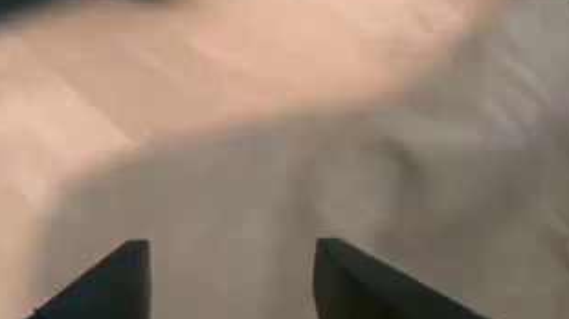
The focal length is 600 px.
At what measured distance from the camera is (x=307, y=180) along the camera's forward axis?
0.608ft

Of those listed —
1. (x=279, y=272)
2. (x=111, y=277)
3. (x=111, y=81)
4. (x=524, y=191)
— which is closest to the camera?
(x=111, y=277)

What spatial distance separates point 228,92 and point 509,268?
119mm

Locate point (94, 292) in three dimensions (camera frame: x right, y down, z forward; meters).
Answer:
(-0.026, 0.018, 0.078)

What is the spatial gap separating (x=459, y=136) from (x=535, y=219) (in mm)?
46

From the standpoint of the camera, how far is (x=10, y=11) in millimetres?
244

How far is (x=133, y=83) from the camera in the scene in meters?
0.241

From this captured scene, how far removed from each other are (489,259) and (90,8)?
7.23 inches

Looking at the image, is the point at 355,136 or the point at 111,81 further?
the point at 111,81

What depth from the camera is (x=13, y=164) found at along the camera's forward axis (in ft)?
0.736

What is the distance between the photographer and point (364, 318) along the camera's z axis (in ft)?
0.280

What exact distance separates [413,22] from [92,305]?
0.216 m

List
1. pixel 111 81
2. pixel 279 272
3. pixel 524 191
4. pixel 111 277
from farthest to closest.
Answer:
pixel 111 81 → pixel 524 191 → pixel 279 272 → pixel 111 277

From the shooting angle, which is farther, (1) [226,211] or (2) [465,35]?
(2) [465,35]

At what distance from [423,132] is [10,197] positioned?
15.3 cm

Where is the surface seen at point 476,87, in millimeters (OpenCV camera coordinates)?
(56, -22, 192)

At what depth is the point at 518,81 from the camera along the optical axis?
19.3 cm

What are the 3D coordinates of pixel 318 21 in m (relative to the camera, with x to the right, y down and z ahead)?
(0.013, -0.058, 0.258)

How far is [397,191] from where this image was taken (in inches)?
7.09

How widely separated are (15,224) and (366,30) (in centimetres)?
16.3

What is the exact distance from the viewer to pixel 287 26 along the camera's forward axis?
10.06 inches

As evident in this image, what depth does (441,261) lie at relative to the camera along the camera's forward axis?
18.2 cm

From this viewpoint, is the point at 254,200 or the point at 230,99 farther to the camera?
the point at 230,99
